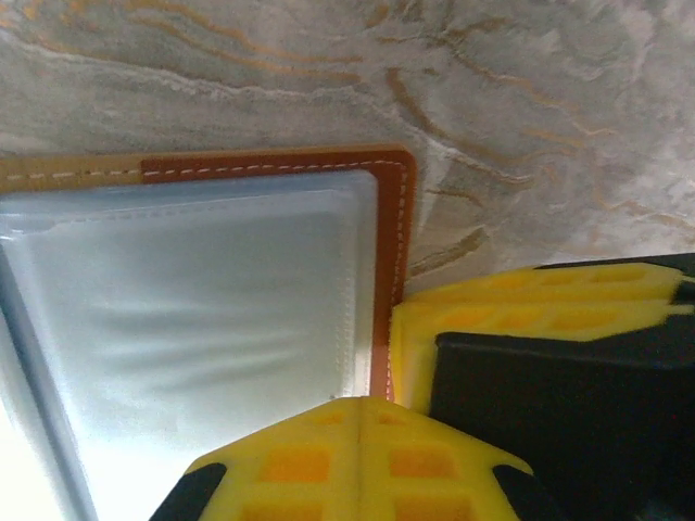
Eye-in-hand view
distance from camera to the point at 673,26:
111mm
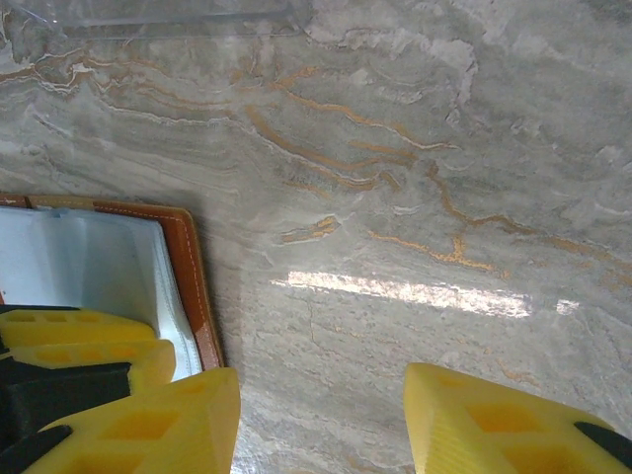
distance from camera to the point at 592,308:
119mm
